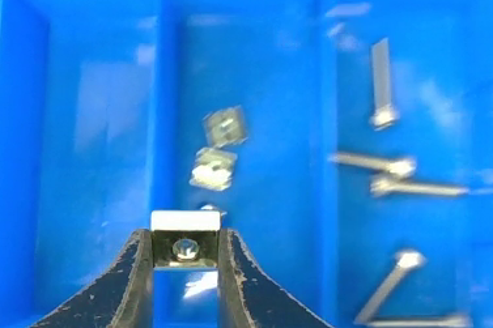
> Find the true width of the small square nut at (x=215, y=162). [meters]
0.021
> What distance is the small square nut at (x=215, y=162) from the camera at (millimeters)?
291
